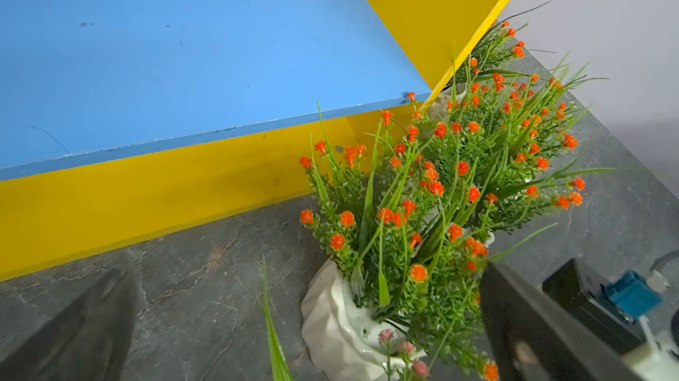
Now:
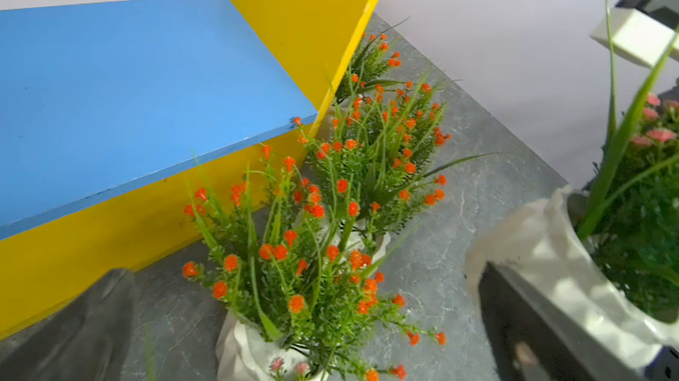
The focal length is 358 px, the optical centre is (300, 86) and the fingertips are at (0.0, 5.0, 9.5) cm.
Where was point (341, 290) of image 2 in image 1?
[456, 274]
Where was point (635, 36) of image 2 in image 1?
out of view
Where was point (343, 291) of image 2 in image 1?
[458, 276]
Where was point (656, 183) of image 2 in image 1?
out of view
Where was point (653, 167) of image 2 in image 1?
out of view
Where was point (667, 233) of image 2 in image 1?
out of view
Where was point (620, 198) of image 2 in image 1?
out of view
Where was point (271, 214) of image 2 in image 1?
[393, 180]
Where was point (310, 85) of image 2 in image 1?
[428, 62]
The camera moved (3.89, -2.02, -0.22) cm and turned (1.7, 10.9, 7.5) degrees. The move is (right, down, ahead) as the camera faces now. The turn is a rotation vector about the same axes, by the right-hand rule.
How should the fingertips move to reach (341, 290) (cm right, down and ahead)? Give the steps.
Same point in image 1: (456, 274)
Lens distortion: small
Without the rotation = (456, 274) rotated by (-1.7, -10.9, -7.5) degrees = (404, 258)
Shift in x = 404 - 341 = 63 px
Pixels from centre = 404 - 300 = 104 px
Depth = (focal length × move right - pixels from centre × move ahead) / shift = (358 × 3.89 - 104 × (-0.22)) / 63 = (1392.62 - (-22.88)) / 63 = 1415.5 / 63 = 22.5 cm
Right of the camera ≈ 2.5 cm
Down from the camera ≈ 12.1 cm
From the fingertips = (right, down, depth) - fingertips = (2.5, 12.1, 22.5) - (0.0, 5.0, 9.5) = (2.5, 7.1, 13.0) cm
Would the fingertips close on that exact spot? no
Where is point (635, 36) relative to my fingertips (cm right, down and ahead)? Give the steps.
Same point in image 1: out of view, so can't triangulate
Estimated depth ≈ 18.9 cm
Right of the camera = (x - centre x) × depth / focal length = (635 - 300) × 18.9 / 358 = 17.7 cm
Down from the camera = (y - centre y) × depth / focal length = (36 - 86) × 18.9 / 358 = -2.6 cm
From the fingertips = (right, down, depth) - fingertips = (17.7, -2.6, 18.9) - (0.0, 5.0, 9.5) = (17.7, -7.6, 9.4) cm
Would the fingertips close on that exact spot? no
